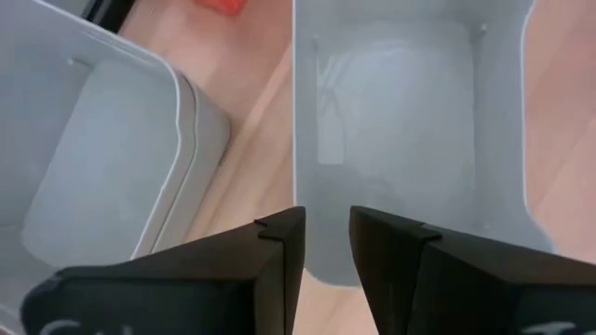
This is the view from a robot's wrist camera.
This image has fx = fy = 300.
How do the spot at (127, 150) and the spot at (26, 63) compare, which is closer to the camera?
The spot at (26, 63).
what depth is the spot at (341, 97) at
A rough figure will do.
253mm.
The spot at (157, 187) is how far from the camera? A rough figure will do.
260mm.
What distance separates the spot at (55, 256) from the camera? A rough figure will do.
264mm.
